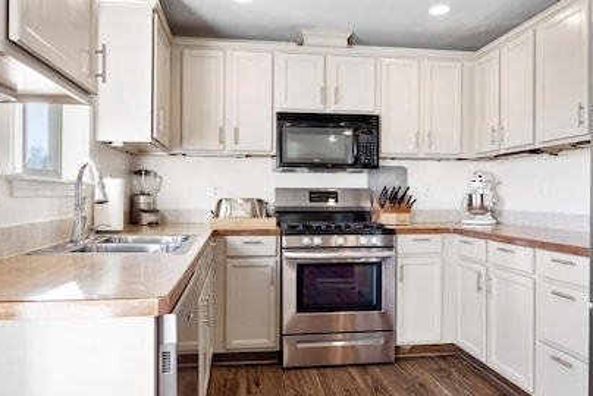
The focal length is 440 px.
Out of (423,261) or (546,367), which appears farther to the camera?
(423,261)

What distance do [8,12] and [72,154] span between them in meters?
1.44

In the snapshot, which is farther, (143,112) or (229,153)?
(229,153)

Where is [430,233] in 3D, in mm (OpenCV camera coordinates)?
(943, 252, 3078)

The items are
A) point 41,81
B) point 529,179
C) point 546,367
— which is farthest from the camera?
point 529,179

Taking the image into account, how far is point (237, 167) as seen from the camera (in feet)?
11.4

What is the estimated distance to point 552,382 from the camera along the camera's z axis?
2128 millimetres

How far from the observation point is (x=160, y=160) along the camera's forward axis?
340cm

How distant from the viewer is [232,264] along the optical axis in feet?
9.52

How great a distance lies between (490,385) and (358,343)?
824 mm

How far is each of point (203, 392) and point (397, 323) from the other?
57.2 inches

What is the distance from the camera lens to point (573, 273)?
200 cm

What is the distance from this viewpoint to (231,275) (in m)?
2.91

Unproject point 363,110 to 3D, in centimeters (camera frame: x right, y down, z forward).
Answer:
(50, -66, 329)

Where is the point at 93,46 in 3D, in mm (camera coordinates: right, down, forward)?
(-636, -476, 1377)

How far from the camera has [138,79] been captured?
95.7 inches

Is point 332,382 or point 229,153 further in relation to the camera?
point 229,153

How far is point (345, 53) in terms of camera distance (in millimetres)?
3252

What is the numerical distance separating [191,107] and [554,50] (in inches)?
91.6

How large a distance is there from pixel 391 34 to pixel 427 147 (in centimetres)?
89

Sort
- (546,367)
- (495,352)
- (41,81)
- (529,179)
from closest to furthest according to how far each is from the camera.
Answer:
(41,81) < (546,367) < (495,352) < (529,179)

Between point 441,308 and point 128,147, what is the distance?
2.39 metres

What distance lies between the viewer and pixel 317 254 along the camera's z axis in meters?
2.91
